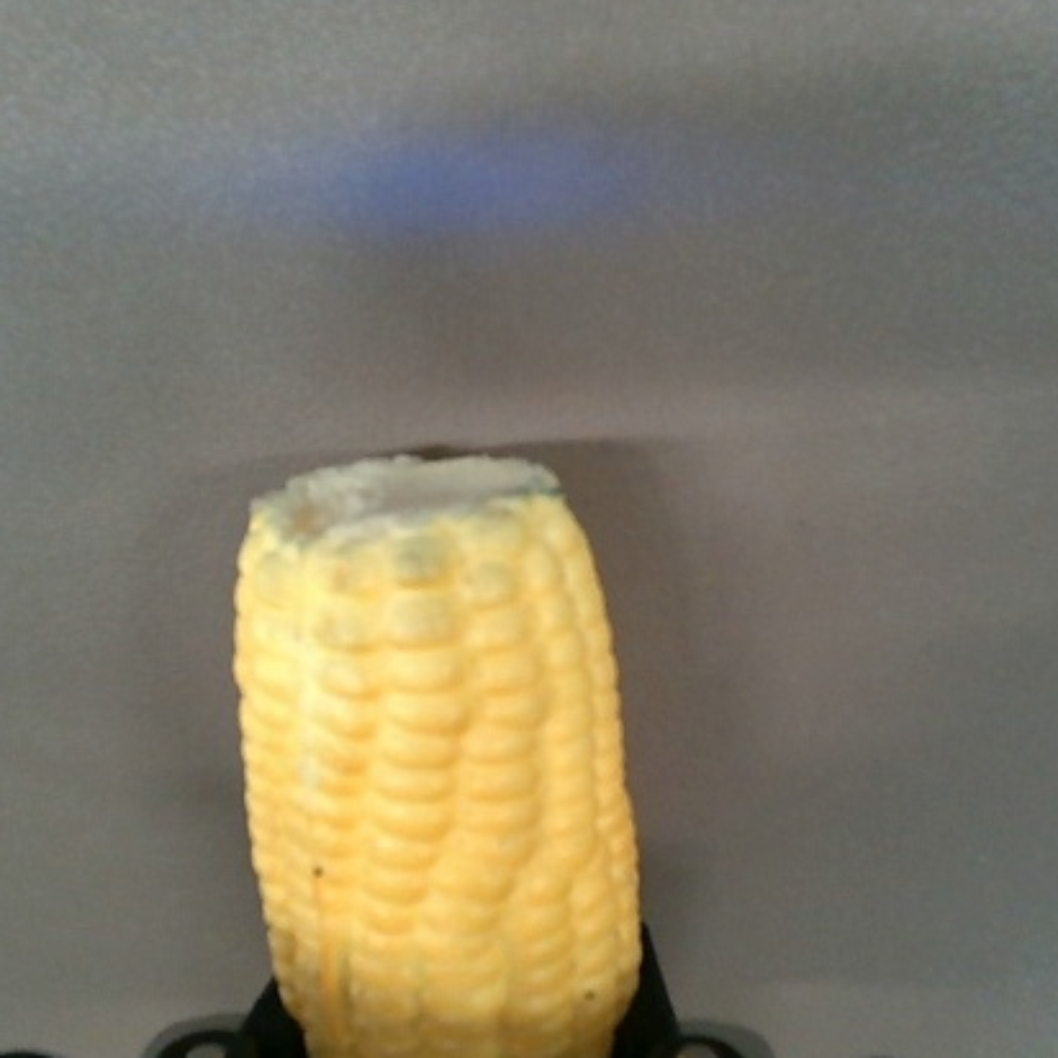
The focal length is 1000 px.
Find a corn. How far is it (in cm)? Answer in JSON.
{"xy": [424, 663], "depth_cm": 9.7}
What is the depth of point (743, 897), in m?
0.16
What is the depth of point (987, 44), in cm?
10.6
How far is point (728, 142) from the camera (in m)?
0.11
